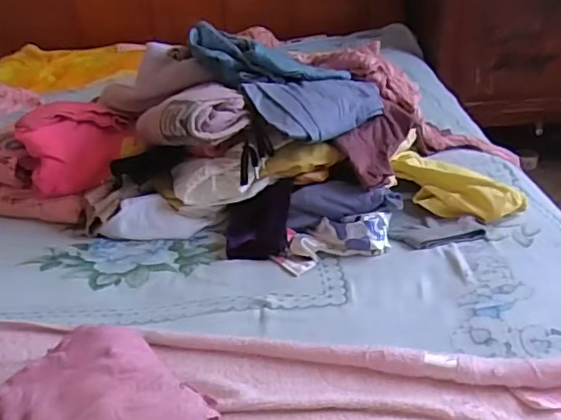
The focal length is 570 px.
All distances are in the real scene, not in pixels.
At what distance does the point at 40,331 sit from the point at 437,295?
56.1 cm

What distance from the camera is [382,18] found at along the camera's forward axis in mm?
2413

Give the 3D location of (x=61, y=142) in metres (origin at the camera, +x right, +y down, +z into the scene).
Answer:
(-0.403, -0.125, 1.042)

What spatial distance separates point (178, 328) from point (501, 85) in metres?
1.90

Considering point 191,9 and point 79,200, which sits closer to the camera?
point 79,200

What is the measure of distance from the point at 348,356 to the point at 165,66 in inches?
28.26

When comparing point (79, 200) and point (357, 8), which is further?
point (357, 8)

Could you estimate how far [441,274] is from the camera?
0.85 meters

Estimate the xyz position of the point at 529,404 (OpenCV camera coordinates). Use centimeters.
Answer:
(26.8, 21.0, 60.9)

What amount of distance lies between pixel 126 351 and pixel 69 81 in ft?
5.64

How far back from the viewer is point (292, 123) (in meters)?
0.99

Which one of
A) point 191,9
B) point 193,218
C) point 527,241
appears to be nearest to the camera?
point 527,241

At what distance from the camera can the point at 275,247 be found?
93.0 centimetres

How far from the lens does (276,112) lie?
1000 mm

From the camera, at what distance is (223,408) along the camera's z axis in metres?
0.63

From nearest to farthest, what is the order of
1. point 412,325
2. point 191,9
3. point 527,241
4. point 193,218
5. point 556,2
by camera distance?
point 412,325, point 527,241, point 193,218, point 556,2, point 191,9

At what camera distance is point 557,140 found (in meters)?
2.30

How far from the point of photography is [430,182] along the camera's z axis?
1043 mm

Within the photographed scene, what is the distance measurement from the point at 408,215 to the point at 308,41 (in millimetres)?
1520

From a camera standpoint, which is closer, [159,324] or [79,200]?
[159,324]

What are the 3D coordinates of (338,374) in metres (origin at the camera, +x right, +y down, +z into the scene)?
(0.069, 0.195, 0.671)

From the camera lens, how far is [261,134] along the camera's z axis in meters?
1.03

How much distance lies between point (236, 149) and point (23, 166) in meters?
0.40
